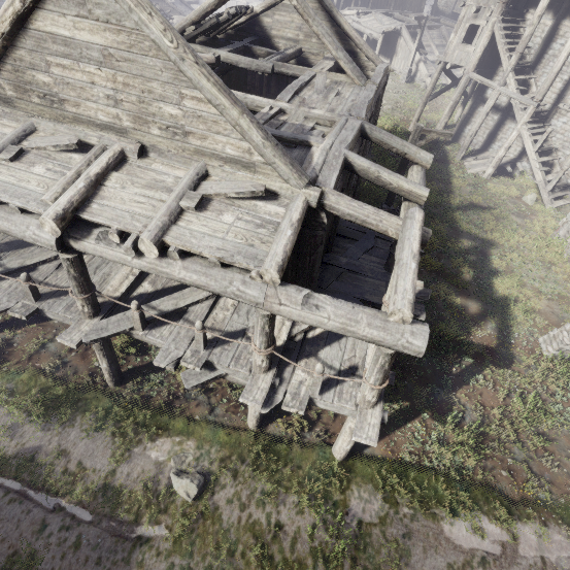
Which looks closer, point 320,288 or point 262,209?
point 262,209

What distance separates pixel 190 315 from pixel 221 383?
9.87 feet

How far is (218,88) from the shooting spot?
20.3ft

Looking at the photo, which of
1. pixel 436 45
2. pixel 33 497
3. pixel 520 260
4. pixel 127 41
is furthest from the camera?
pixel 436 45

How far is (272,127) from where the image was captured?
9.42 meters

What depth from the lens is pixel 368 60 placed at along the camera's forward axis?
16757 mm

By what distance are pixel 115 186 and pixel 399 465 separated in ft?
32.2

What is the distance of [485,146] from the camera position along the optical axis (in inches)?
910

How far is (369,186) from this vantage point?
62.0ft

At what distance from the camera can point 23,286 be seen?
298 inches

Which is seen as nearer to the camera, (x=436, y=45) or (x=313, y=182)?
(x=313, y=182)

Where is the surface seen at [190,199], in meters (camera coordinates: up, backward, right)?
(1.65, -6.53, -1.85)

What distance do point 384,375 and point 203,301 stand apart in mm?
4695

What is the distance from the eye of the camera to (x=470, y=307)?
13389 millimetres

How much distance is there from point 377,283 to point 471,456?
5334 mm

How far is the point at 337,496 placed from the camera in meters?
7.92

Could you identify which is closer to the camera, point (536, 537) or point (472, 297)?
point (536, 537)

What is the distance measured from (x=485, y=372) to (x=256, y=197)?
9.94m

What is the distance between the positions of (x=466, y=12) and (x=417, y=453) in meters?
24.7

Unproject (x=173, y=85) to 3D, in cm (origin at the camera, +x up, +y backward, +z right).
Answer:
(373, -637, -209)

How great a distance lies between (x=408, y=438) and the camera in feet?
30.8

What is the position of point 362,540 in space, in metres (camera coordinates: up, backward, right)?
(-5.92, -7.33, 1.78)

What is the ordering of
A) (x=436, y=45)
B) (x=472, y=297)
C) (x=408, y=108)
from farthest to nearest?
(x=436, y=45) > (x=408, y=108) > (x=472, y=297)
